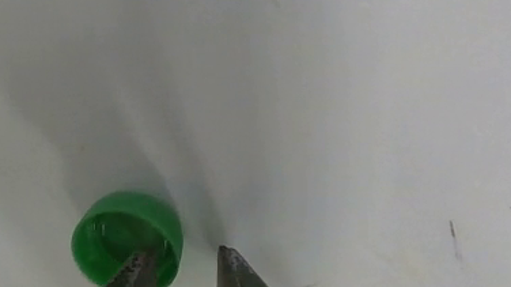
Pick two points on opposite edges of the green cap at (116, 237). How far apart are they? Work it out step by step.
Physical span ≈ 3.1 cm
Opposite edges: (74, 234), (182, 244)
Apparent span = √((182 − 74)² + (244 − 234)²) = 108 px
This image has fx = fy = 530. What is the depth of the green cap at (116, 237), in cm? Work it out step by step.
Distance from the camera = focal length × physical span / apparent span = 530 × 3.1 / 108 = 15.2 cm
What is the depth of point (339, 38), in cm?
12.0
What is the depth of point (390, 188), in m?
0.133
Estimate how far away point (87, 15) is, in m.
0.130
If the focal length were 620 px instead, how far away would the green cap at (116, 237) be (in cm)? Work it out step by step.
Distance from the camera = focal length × physical span / apparent span = 620 × 3.1 / 108 = 17.8 cm
